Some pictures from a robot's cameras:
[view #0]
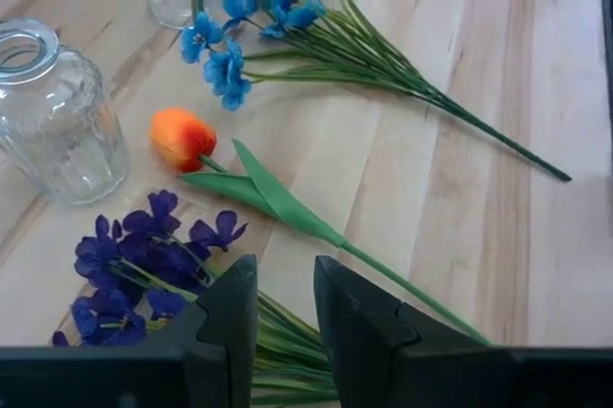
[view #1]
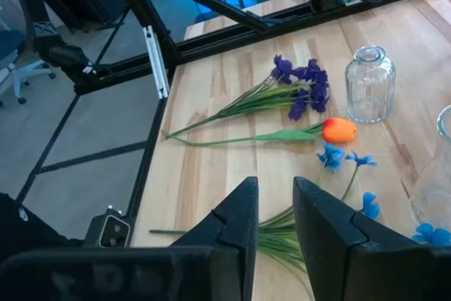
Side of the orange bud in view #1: right.
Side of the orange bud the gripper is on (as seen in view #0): right
